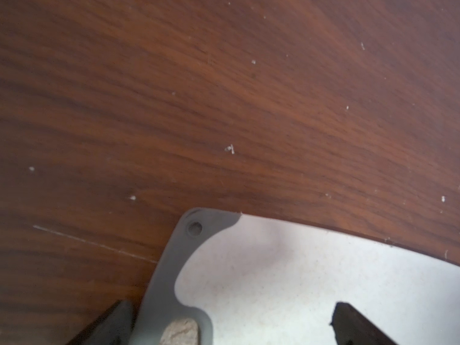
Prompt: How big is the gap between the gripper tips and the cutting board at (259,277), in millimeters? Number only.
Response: 24

